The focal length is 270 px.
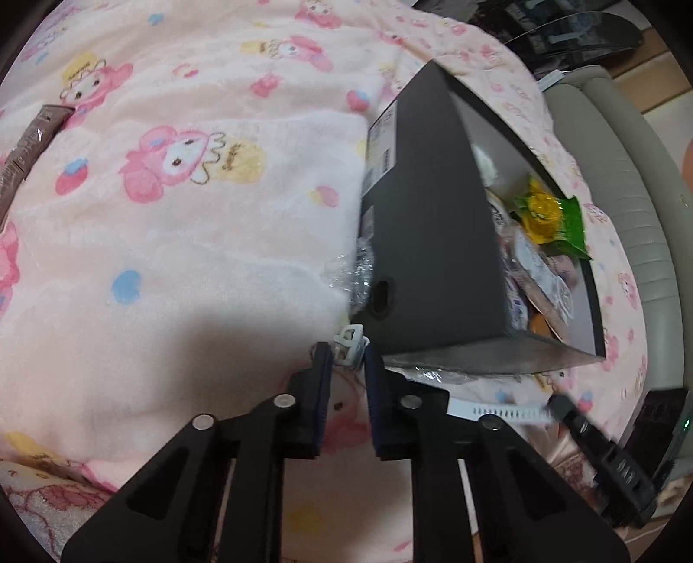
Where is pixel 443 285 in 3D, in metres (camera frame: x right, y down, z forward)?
(0.042, 0.001, 0.110)

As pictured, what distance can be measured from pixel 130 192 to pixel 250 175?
7.6cm

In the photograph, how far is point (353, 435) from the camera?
0.436ft

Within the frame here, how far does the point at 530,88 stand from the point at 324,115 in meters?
0.943

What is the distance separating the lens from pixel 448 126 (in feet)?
0.431

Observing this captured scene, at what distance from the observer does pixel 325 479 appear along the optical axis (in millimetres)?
110

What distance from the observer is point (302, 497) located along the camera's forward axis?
3.91 inches

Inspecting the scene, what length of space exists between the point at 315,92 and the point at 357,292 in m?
0.187

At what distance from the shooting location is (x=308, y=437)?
0.066m

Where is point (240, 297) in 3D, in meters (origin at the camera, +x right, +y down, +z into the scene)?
(-0.049, 0.007, 0.118)

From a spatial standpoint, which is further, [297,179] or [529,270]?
[529,270]

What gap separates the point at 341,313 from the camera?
0.150 meters

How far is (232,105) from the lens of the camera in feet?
0.530

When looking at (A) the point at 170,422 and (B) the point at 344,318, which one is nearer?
(A) the point at 170,422

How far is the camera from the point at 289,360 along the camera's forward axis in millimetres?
120

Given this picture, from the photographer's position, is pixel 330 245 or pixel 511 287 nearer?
pixel 330 245

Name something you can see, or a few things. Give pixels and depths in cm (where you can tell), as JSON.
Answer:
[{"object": "pink cartoon blanket", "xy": [173, 225], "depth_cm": 11.5}, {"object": "white strap", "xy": [498, 410]}, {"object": "dark grey box", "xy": [433, 217], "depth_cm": 12.6}]

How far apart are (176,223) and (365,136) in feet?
0.623
